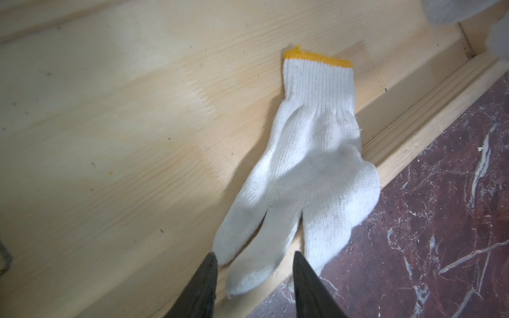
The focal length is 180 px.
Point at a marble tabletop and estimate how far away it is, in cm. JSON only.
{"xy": [441, 220], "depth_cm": 21.4}
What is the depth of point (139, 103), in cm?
14.0
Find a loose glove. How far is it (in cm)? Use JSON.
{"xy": [311, 154], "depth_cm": 15.9}
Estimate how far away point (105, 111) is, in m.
0.133
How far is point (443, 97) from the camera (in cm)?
17.8
